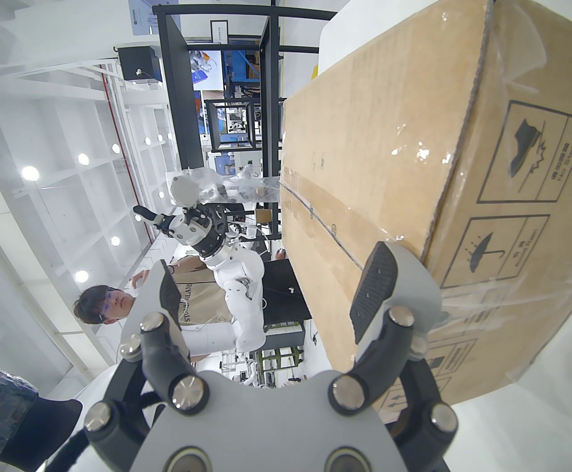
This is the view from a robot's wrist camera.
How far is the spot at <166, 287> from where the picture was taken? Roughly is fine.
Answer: Roughly 4 in.
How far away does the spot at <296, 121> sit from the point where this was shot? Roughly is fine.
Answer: Roughly 10 in.
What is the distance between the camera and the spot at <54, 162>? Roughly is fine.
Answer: Roughly 120 in.
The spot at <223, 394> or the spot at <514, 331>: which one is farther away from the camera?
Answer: The spot at <514, 331>.
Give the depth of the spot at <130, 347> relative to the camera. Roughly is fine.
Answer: Roughly 3 in.
